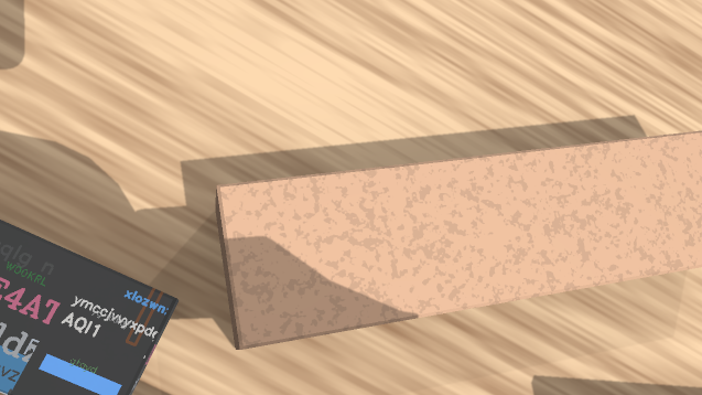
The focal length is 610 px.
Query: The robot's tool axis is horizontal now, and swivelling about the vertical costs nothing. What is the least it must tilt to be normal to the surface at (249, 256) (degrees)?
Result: 90 degrees
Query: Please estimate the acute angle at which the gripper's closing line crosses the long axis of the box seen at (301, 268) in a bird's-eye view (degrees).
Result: 9 degrees
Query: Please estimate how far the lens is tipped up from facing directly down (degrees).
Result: 19 degrees
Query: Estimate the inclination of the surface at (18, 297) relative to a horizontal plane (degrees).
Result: 0 degrees
